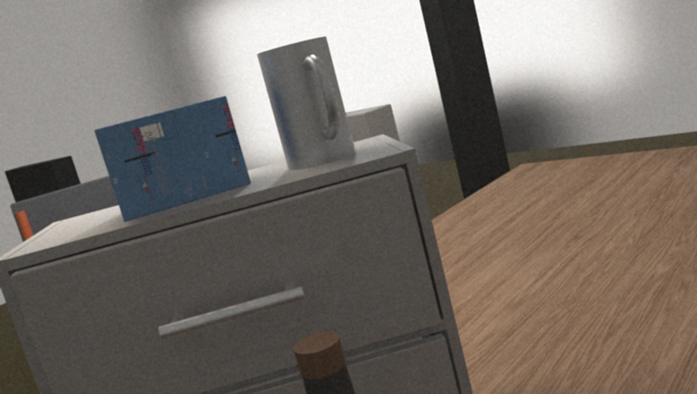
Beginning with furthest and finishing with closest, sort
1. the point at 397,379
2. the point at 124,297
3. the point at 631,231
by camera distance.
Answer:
1. the point at 631,231
2. the point at 397,379
3. the point at 124,297

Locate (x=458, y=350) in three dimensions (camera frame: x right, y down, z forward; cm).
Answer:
(9.6, 13.4, 59.3)

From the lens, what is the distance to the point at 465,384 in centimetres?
60.0

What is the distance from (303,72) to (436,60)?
6.549 ft

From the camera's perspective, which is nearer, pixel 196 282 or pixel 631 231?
pixel 196 282

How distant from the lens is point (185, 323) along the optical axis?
0.52m

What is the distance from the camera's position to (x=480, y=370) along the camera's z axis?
0.82 metres

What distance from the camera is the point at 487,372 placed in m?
0.81

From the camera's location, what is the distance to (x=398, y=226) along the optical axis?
1.826ft

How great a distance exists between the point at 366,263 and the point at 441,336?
0.310 feet

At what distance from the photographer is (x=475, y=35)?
8.587 ft

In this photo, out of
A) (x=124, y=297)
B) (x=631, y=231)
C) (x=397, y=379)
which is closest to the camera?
(x=124, y=297)

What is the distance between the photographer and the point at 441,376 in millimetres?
583

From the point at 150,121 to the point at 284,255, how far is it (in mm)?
162

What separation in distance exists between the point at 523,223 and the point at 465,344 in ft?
1.70

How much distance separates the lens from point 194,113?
1.910 feet

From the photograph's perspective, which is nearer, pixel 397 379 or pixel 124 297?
pixel 124 297

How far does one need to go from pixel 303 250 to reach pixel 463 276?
2.124 feet

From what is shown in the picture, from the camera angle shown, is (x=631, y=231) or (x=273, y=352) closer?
(x=273, y=352)

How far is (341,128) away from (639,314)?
49.0cm

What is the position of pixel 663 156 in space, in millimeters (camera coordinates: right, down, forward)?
(742, -96, 1594)

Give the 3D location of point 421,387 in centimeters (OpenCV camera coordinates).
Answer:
(6.3, 16.4, 58.3)

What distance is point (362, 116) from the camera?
2.18m
